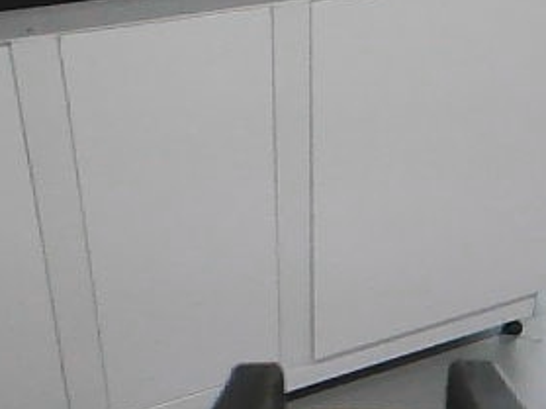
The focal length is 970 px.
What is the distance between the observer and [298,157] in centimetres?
139.8

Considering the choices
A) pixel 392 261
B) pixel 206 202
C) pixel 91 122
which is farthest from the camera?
pixel 392 261

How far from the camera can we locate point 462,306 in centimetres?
167.6

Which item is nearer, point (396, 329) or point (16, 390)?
point (16, 390)

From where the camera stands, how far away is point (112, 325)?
1408 millimetres

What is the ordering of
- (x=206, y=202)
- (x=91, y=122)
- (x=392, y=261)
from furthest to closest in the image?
(x=392, y=261), (x=206, y=202), (x=91, y=122)

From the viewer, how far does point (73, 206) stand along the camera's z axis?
1.30m

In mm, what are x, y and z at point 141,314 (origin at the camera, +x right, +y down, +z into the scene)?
(-187, 159, 1418)

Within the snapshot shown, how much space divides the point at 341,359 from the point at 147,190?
0.49 metres

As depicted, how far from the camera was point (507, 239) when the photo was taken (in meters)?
1.64

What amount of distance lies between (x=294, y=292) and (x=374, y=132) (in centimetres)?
28.3

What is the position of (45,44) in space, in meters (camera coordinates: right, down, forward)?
(-0.271, -0.193, 1.193)

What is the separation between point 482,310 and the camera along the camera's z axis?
1.70 m

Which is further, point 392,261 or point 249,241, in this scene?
point 392,261

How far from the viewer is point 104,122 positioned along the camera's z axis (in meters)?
1.27

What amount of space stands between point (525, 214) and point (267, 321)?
1.602 ft

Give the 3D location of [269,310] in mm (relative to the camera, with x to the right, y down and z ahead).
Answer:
(-5, 165, 1505)

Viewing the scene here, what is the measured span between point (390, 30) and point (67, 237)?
0.53 meters

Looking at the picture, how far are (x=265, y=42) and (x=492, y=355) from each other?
772 mm

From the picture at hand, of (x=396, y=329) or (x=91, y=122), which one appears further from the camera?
(x=396, y=329)

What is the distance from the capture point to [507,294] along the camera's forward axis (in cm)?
170.9

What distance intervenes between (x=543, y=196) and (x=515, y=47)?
300 millimetres

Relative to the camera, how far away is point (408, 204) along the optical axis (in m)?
1.52
